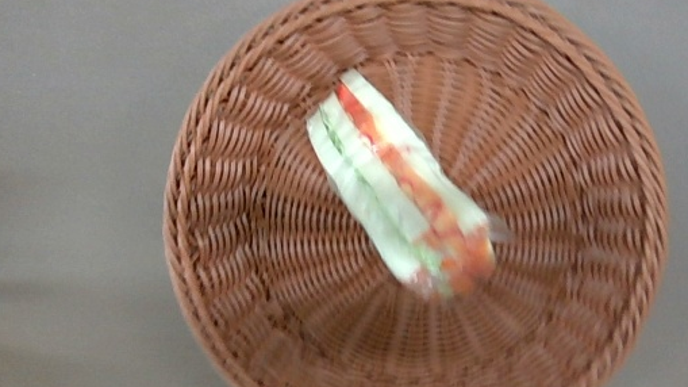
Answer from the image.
[request] Looking at the picture, what's the actual width of the sandwich? Round it. Say it as you would aloud.
[reply] Five centimetres.
[request] depth from camera for the basket
Round it. Say it as you would aloud.
[reply] Thirty-four centimetres.
[request] Please report the distance between the lens and the sandwich. Round it. Say it as you would aloud.
[reply] Twenty-four centimetres.
